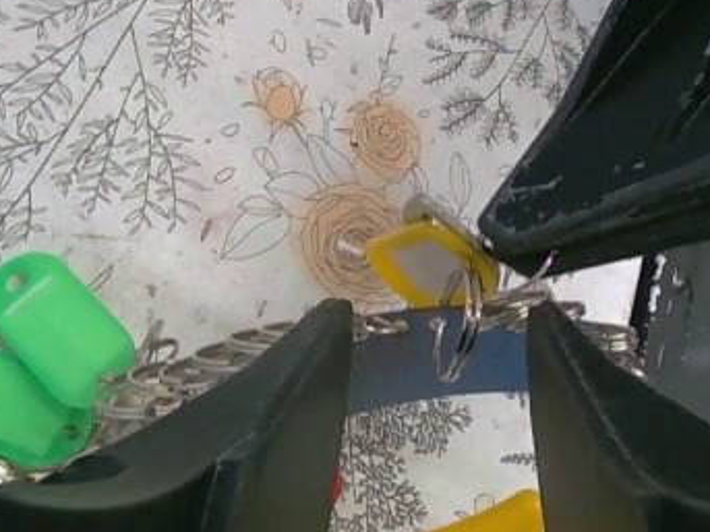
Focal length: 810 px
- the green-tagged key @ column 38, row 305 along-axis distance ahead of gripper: 2.6 cm
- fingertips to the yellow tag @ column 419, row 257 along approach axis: 1.9 cm
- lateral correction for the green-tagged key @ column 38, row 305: left
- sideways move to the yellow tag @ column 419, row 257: 0.3 cm left
